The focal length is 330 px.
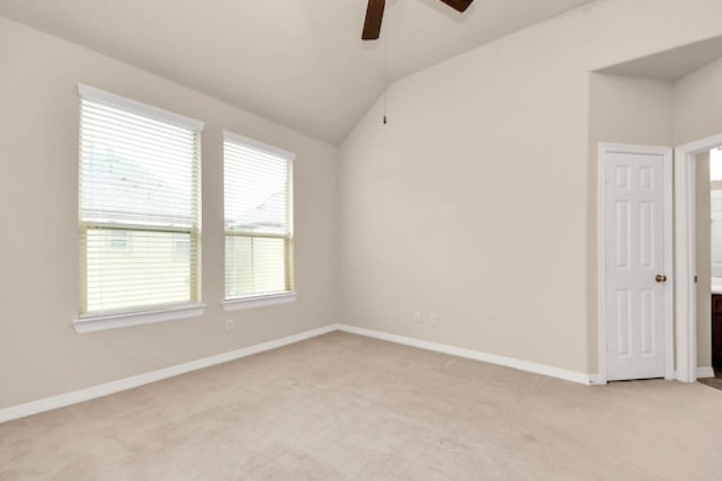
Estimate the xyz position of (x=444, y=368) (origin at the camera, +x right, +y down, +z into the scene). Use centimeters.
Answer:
(86, 132, 332)

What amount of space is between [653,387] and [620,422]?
96cm

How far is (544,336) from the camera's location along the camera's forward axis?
3158 mm

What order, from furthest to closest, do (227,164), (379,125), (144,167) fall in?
(379,125) → (227,164) → (144,167)

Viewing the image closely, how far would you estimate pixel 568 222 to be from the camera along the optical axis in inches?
121

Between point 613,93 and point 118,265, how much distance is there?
4.64 m

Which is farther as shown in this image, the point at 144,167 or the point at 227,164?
the point at 227,164

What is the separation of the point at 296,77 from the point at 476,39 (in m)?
1.97

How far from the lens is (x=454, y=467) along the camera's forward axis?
1.76 metres

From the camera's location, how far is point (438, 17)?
3.32 meters

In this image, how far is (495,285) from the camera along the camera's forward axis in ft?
11.5

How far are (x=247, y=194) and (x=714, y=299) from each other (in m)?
5.21

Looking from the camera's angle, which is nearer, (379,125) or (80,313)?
(80,313)

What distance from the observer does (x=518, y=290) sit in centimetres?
335

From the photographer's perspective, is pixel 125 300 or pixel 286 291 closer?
pixel 125 300

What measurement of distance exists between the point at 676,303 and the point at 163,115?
5067 mm

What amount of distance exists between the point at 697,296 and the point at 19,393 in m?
5.65

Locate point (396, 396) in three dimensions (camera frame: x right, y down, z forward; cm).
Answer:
(30, 130, 270)

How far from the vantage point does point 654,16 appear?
8.70ft

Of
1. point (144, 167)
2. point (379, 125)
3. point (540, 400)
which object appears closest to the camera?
point (540, 400)

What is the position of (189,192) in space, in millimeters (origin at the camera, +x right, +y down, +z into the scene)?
(-1709, -473, 3441)

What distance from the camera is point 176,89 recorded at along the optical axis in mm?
3375

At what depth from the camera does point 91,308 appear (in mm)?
2784
